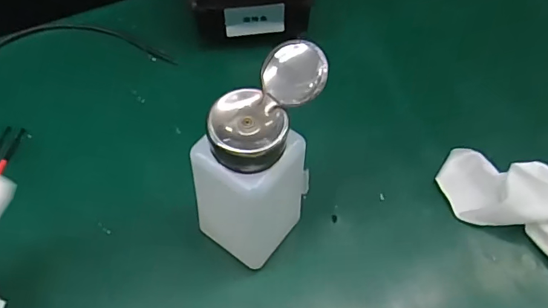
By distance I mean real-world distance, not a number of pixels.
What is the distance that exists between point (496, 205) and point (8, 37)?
418 millimetres

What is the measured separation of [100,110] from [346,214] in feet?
0.70

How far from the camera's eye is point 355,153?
36.5cm

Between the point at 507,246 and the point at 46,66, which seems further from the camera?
the point at 46,66

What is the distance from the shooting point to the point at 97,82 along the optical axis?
40.0 cm

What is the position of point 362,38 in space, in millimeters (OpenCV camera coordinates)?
(78, -102, 420)

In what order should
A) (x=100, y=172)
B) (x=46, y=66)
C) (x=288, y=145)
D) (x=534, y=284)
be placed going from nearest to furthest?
(x=288, y=145)
(x=534, y=284)
(x=100, y=172)
(x=46, y=66)

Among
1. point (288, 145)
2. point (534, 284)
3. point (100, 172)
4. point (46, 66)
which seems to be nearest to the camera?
point (288, 145)

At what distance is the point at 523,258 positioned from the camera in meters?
0.33

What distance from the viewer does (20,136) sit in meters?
0.36

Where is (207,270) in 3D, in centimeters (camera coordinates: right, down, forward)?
(-4.6, 8.0, 32.9)

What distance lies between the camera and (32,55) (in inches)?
15.98

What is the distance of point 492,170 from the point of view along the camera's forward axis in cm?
34.6

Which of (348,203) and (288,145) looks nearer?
(288,145)

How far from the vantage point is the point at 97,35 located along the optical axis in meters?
0.42

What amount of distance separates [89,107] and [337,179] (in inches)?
8.26

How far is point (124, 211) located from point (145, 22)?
0.18m

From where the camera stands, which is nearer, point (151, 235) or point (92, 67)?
point (151, 235)

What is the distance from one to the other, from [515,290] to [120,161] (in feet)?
0.97

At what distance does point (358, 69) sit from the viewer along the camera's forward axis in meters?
0.40

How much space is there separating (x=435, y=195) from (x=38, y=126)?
1.015 ft

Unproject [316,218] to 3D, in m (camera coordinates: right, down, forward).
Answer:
(0.030, 0.046, 0.341)

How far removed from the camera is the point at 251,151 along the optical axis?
22.8cm
